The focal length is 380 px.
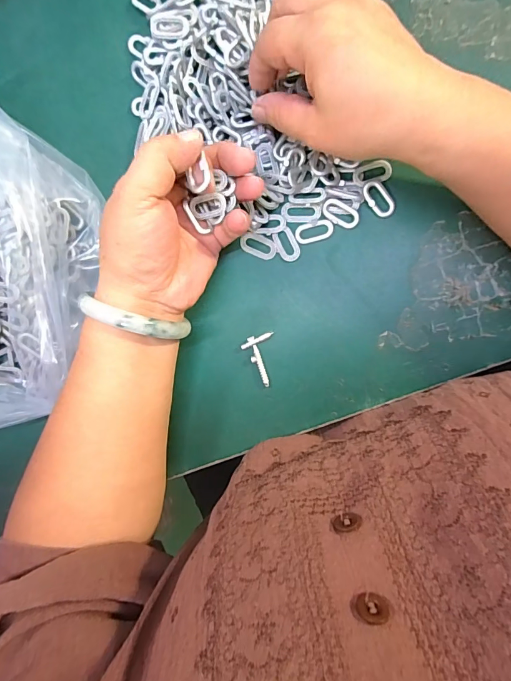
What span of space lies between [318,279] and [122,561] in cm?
21.8

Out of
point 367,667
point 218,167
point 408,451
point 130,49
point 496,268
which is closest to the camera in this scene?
point 367,667

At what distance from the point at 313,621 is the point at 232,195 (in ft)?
0.728

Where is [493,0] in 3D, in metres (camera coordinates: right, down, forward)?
(0.153, -0.219, 0.248)

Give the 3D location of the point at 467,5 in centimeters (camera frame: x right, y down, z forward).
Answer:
(13.8, -21.9, 25.1)

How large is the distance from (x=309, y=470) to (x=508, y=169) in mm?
186

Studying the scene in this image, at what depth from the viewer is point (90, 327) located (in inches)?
8.77

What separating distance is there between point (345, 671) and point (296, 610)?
0.083 feet

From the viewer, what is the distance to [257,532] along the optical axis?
0.630 ft

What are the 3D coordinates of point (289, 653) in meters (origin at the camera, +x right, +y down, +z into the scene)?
(0.013, 0.120, 0.147)

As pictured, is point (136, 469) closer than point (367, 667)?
No

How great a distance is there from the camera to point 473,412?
0.667 feet

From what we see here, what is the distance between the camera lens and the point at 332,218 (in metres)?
0.267

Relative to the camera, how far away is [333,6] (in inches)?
7.31

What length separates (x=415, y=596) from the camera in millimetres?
157

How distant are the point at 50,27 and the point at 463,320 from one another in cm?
37.3

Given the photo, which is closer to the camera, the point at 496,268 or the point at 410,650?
the point at 410,650

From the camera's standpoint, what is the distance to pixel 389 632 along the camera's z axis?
14.7 centimetres

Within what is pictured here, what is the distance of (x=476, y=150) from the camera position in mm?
189

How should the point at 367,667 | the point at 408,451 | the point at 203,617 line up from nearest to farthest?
1. the point at 367,667
2. the point at 203,617
3. the point at 408,451

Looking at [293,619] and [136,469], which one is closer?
[293,619]

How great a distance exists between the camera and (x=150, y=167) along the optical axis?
193mm

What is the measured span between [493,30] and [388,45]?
122 millimetres
